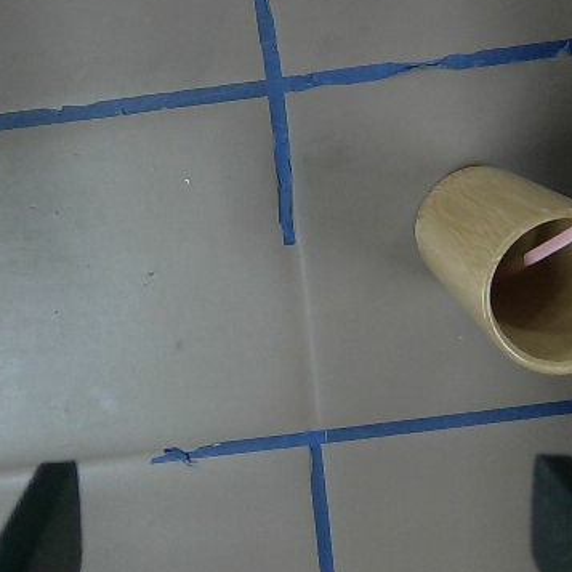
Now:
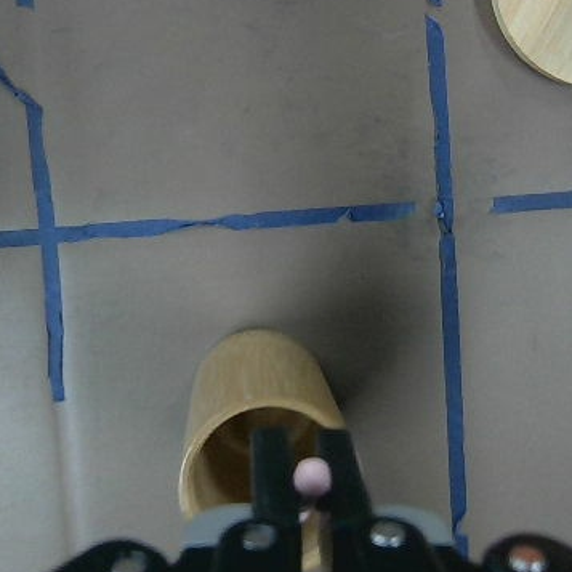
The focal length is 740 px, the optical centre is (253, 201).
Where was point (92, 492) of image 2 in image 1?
[323, 326]
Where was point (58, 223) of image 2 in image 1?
[284, 73]
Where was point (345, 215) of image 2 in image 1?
[564, 48]
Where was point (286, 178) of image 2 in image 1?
[506, 15]
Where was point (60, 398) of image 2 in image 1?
[290, 242]
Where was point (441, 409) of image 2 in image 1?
out of view
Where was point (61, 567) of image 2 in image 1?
on the gripper
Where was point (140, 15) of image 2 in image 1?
out of view
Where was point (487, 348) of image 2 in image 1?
out of view
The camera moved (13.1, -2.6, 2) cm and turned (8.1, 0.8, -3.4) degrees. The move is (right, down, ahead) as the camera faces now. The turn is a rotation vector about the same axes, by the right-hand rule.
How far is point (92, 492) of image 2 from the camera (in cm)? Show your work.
In image 1: (323, 326)
Lens distortion: small
With the camera's turn undone = (323, 326) rotated by (-8.1, -0.8, 3.4) degrees = (304, 441)
Shift in x = 304 - 92 = 212 px
Pixels from centre = 304 - 253 = 51 px
Depth = (focal length × move right - pixels from centre × move ahead) / shift = (740 × 13.1 - 51 × 2) / 212 = (9694 - 102) / 212 = 9592 / 212 = 45.2 cm
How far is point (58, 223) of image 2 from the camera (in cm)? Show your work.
In image 1: (284, 73)
Lens distortion: small
With the camera's turn undone = (284, 73) rotated by (-8.1, -0.8, 3.4) degrees = (278, 181)
Shift in x = 278 - 58 = 220 px
Pixels from centre = 278 - 253 = 25 px
Depth = (focal length × move right - pixels from centre × move ahead) / shift = (740 × 13.1 - 25 × 2) / 220 = (9694 - 50) / 220 = 9644 / 220 = 43.8 cm
